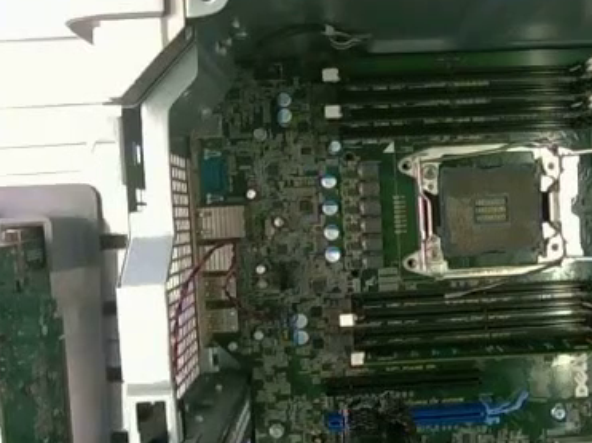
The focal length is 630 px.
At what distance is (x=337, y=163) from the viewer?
357 millimetres

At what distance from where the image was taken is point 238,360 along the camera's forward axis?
1.177ft

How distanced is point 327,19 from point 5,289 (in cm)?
19.8

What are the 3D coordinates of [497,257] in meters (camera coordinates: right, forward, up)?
(0.115, 0.352, -0.021)

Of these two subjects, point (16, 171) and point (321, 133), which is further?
point (16, 171)

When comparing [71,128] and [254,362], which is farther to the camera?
[71,128]

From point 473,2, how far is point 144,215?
0.546 ft

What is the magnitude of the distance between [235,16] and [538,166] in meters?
0.19

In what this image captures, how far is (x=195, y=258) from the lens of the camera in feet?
1.07

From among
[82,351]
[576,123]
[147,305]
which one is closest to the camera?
[147,305]

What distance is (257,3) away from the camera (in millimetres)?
257

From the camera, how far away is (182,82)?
0.746ft

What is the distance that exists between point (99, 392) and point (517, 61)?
31.2 centimetres

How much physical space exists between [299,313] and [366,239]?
0.06 meters

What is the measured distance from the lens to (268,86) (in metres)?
0.36

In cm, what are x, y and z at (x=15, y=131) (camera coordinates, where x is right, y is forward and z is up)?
(-16.6, 38.8, 5.3)

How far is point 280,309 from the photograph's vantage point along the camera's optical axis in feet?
1.18

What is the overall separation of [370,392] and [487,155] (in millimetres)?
152

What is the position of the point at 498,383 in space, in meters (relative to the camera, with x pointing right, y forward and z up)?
(0.118, 0.354, -0.094)

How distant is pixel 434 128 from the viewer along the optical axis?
353mm

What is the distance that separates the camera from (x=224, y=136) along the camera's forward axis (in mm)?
361

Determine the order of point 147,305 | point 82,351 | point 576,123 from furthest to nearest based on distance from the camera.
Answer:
point 82,351 → point 576,123 → point 147,305

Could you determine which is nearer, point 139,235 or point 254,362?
point 139,235
